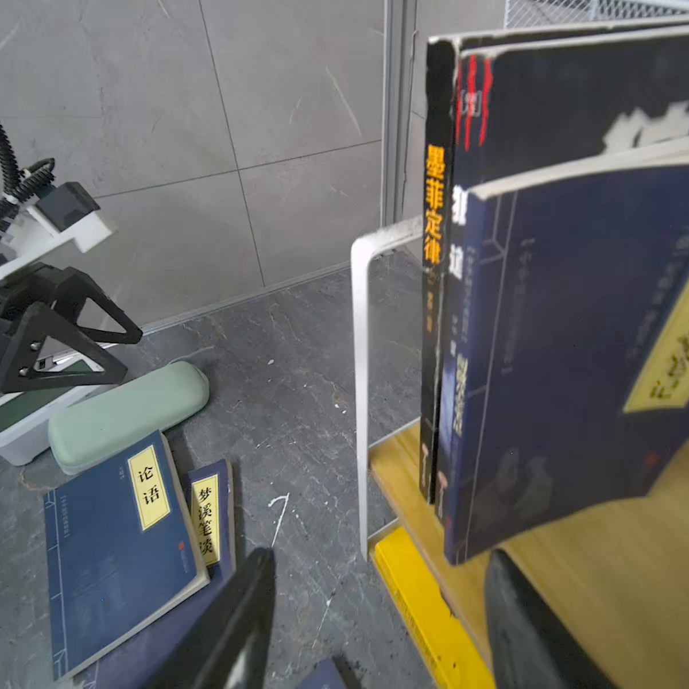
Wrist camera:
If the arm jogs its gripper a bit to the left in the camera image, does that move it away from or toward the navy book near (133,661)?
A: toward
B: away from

A

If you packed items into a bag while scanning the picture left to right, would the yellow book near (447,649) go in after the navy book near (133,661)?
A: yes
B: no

A

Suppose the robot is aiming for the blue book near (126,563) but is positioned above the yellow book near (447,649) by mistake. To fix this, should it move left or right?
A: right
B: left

B

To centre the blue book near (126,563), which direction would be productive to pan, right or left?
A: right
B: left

B

